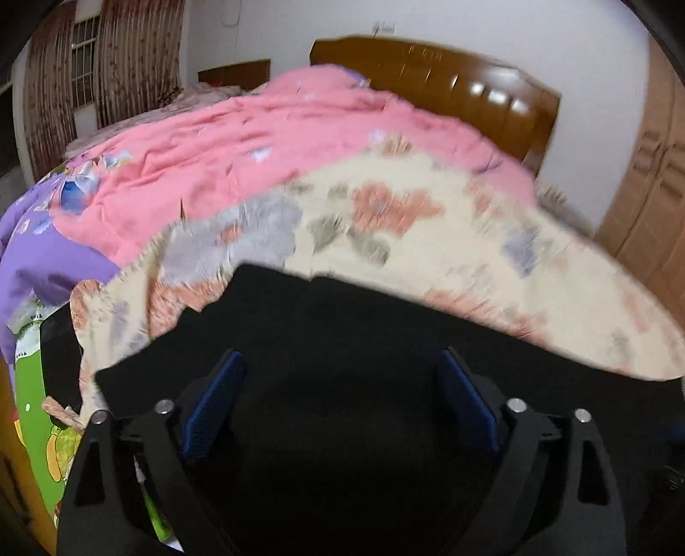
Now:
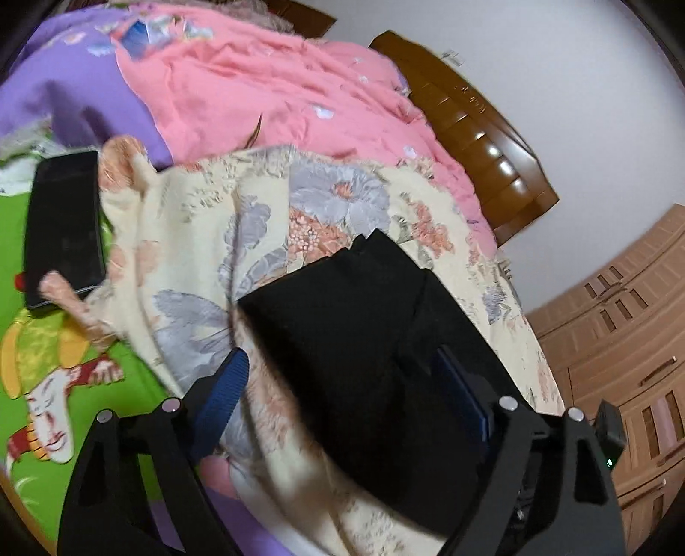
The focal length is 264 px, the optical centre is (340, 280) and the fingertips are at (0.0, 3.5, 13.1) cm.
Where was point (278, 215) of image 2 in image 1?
[135, 305]
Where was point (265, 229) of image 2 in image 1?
[126, 322]
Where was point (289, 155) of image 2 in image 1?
[166, 236]
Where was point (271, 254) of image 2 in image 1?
[131, 342]
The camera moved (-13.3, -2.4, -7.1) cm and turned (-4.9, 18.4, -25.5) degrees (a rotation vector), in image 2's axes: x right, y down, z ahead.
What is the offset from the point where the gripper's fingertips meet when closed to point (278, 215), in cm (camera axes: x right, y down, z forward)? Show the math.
Same point in image 1: (135, 305)
Lens distortion: too large to triangulate
Depth: about 16.2 cm
Right of the camera: about -4.0 cm
Down from the camera: about -4.2 cm
From the fingertips = (right, down, depth) - fingertips = (-4.0, -4.2, 16.2) - (0.0, 3.5, 13.1) = (-4.0, -7.7, 3.1) cm
Between the fingers? no
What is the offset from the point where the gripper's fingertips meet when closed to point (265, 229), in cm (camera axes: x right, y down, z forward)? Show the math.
Same point in image 1: (126, 322)
Lens distortion: too large to triangulate
Depth: about 15.3 cm
Right of the camera: about -4.5 cm
Down from the camera: about -3.1 cm
From the fingertips = (right, down, depth) - fingertips = (-4.5, -3.1, 15.3) - (0.0, 3.5, 13.1) = (-4.5, -6.6, 2.2) cm
Between the fingers? no
